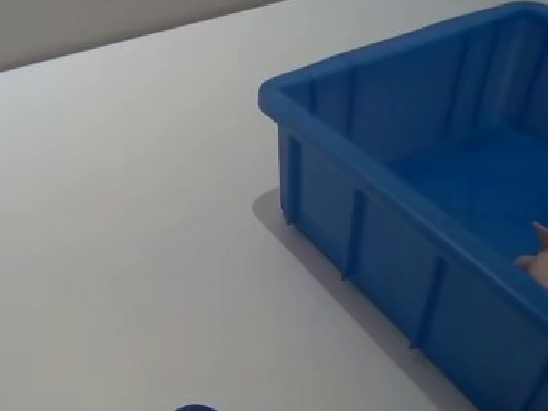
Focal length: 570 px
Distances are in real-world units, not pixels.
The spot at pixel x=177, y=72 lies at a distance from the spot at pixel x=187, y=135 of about 84 mm.
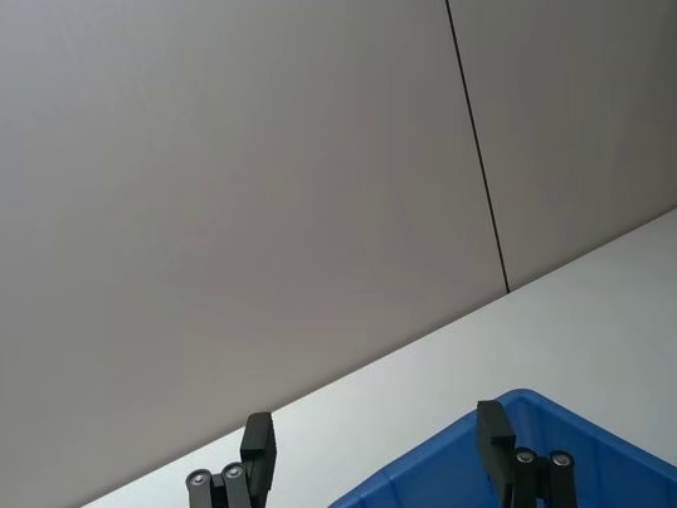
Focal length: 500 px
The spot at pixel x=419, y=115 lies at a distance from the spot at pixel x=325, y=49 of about 135 mm.
